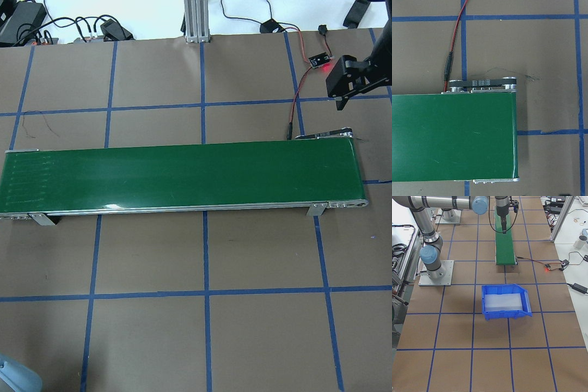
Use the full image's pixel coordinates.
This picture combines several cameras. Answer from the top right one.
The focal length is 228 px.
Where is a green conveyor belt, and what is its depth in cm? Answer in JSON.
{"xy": [408, 141], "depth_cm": 39.7}
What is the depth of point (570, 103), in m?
0.47
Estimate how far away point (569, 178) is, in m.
0.47
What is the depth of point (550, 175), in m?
0.47
